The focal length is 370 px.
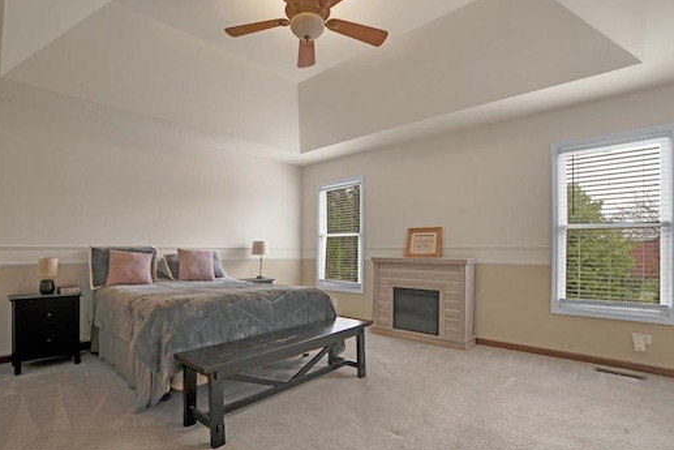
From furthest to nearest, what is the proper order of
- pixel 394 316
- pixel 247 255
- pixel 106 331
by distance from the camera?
pixel 247 255
pixel 394 316
pixel 106 331

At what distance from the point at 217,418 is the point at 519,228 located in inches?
142

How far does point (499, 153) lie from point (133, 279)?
4.26 meters

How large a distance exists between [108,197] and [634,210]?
5462 mm

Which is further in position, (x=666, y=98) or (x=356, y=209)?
(x=356, y=209)

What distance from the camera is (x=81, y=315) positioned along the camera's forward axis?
12.6ft

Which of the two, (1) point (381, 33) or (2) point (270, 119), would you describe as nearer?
(1) point (381, 33)

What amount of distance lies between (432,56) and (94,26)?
2.97 metres

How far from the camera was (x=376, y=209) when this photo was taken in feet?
17.8

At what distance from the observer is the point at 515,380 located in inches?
123

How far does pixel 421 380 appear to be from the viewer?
3080 millimetres

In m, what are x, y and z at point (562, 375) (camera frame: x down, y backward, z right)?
(1.33, -3.27, 1.97)

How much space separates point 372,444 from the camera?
6.66 ft

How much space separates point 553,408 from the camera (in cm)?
257

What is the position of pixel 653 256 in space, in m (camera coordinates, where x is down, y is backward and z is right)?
(0.29, -3.43, 2.82)

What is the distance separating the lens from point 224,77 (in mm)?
4026

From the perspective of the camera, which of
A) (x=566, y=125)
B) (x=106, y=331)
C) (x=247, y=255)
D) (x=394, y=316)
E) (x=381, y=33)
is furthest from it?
(x=247, y=255)

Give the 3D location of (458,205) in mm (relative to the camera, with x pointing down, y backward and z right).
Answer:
(-227, -4631, 1480)

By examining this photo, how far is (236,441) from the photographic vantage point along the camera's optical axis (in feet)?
6.61

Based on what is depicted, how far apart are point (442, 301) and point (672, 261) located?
201 cm

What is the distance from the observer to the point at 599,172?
3749mm

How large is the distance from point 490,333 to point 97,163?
494 centimetres

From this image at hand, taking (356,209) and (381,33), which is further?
(356,209)
